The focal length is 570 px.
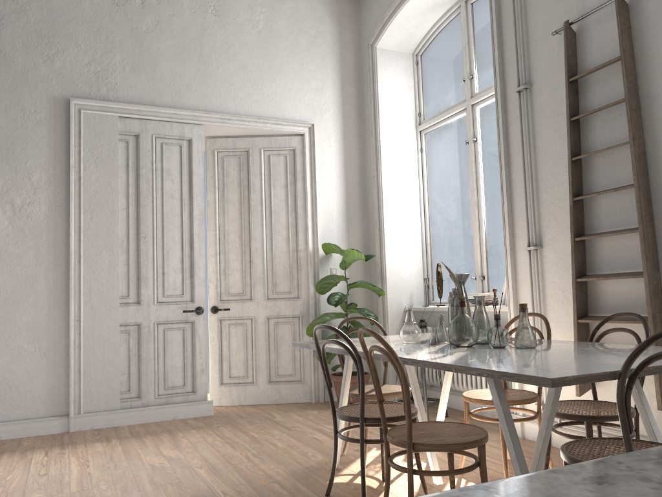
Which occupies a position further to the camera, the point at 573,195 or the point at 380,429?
the point at 573,195

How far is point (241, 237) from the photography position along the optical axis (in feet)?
19.8

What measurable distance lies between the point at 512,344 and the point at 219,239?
12.4ft

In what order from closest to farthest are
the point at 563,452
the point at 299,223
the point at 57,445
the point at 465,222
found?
the point at 563,452, the point at 57,445, the point at 465,222, the point at 299,223

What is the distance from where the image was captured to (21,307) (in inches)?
191

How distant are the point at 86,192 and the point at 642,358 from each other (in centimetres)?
461

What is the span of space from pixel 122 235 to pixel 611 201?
4.06 metres

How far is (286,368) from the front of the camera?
5.93 metres

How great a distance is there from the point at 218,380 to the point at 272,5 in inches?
157

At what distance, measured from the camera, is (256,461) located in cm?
379

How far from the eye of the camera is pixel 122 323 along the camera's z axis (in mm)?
5201

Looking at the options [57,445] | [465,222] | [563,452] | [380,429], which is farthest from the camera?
[465,222]

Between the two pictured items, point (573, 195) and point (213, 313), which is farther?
point (213, 313)

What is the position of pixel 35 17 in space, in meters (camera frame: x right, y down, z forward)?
(-2.63, -2.10, 5.11)

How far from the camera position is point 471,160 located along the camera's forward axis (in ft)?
17.8

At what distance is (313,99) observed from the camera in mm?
6196

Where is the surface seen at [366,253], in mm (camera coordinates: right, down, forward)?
(387, -1, 6297)

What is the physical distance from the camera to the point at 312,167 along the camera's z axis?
6.09 meters

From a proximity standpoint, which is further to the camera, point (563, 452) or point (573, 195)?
point (573, 195)

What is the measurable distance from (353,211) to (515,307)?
8.19 ft

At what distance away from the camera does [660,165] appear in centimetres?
321

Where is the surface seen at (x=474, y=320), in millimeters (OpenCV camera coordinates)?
(760, 355, 3029)

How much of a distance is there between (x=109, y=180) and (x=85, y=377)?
5.82ft
